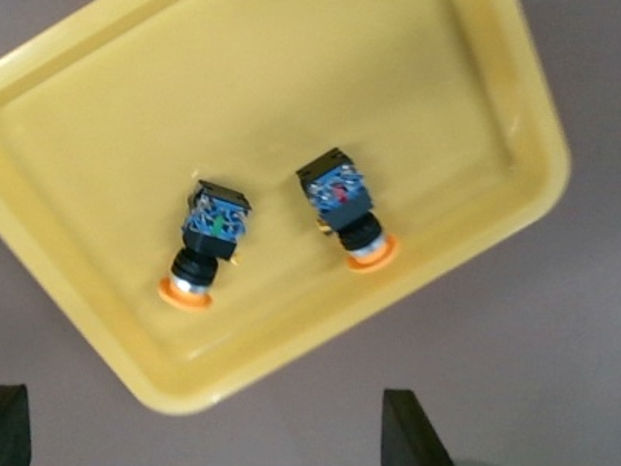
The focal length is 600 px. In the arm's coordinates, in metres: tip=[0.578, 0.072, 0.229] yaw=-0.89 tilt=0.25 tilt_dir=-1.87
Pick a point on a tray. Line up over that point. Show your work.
Tray: at (404, 13)
Going straight down, the gripper lands at: (180, 165)
Error right in the picture ≈ 0.142 m
Error up in the picture ≈ 0.092 m
Picture right, in the arm's axes = (cos(yaw), sin(yaw)) = (cos(-0.89), sin(-0.89)) = (0.629, -0.777)
Picture up, in the arm's axes = (-sin(yaw), cos(yaw)) = (0.777, 0.629)
Move = error right · picture right + error up · picture up = 0.142 · (0.629, -0.777) + 0.092 · (0.777, 0.629) = (0.161, -0.052) m
New position = tip + move = (0.578, 0.072) + (0.161, -0.052) = (0.739, 0.020) m
Length of the move = √(0.161² + (-0.052)²) = 0.169 m
Lined up before the move (within 0.02 m)? 0.169 ≥ 0.02, so no
